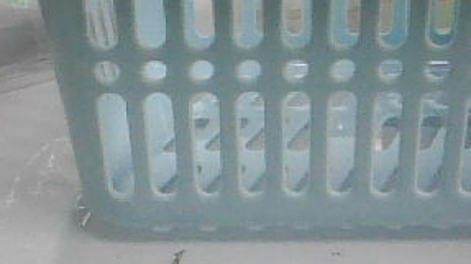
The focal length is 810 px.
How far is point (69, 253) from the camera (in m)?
0.362
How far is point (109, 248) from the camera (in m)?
0.366
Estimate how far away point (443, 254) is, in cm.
36.1
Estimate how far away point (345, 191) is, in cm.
35.4
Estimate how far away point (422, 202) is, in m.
0.354
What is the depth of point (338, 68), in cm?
32.6
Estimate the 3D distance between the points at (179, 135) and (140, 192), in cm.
3.5
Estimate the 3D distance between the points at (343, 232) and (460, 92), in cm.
9.3
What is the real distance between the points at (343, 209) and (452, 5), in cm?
10.6
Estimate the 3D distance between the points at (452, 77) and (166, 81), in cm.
11.5
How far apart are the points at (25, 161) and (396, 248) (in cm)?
20.4
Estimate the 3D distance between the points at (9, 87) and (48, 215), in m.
0.148
